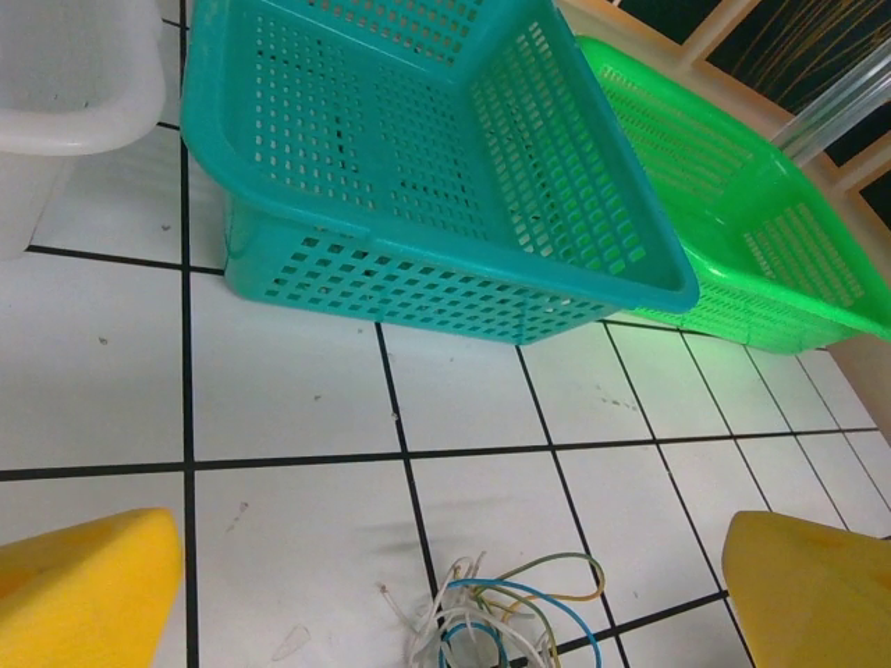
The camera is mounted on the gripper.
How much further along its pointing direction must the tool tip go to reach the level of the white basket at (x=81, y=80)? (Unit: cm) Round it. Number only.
14

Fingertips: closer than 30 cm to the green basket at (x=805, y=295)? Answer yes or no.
no

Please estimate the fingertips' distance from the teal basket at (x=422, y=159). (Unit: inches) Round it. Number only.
14

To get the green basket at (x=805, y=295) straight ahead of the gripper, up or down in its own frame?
down

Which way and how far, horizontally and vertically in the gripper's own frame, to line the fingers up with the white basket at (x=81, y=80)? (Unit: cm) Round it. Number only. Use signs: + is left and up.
(13, 7)

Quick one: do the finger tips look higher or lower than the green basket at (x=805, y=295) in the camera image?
lower

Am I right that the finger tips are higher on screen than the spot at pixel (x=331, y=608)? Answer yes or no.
yes

